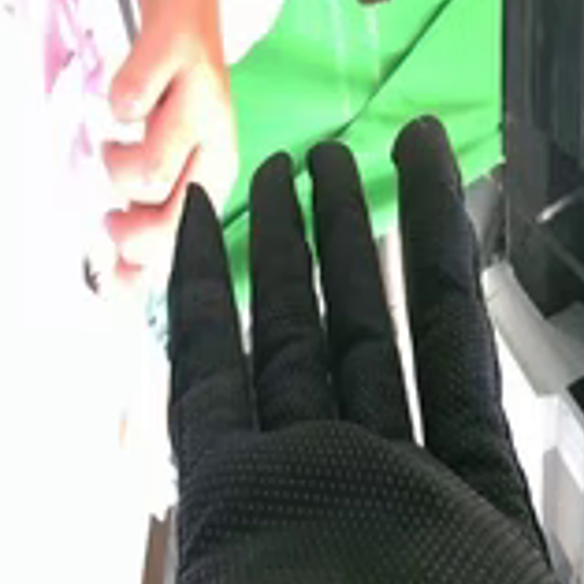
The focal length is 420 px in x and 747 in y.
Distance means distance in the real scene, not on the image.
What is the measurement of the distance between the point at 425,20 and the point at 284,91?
0.485 metres

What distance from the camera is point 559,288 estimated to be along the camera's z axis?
9.900ft

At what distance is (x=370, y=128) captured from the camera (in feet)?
4.507

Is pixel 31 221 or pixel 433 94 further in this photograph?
pixel 433 94

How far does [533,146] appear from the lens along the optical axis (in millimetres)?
2785

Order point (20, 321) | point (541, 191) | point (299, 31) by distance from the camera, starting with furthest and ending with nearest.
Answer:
point (541, 191), point (299, 31), point (20, 321)

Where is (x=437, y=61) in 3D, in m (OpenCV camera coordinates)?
(0.491, -0.439, 1.374)

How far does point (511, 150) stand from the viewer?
3.007m

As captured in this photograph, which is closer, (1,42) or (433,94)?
(1,42)

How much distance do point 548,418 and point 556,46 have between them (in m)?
1.504

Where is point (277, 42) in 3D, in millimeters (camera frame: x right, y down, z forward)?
(-43, -419, 1248)

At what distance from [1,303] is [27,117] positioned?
7.7 cm

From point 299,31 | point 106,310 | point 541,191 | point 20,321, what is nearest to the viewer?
point 20,321

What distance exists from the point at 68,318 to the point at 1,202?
0.056 meters

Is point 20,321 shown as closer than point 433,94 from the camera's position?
Yes

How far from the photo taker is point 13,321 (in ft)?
0.739

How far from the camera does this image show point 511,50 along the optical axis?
2579 mm

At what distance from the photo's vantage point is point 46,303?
253 millimetres

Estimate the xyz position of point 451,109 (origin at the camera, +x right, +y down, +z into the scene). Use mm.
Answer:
(561, -360, 1423)

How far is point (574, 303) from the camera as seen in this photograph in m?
3.046

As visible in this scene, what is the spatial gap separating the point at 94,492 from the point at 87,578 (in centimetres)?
3.0

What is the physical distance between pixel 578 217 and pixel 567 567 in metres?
1.555

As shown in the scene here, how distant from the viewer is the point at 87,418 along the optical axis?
27.7 centimetres
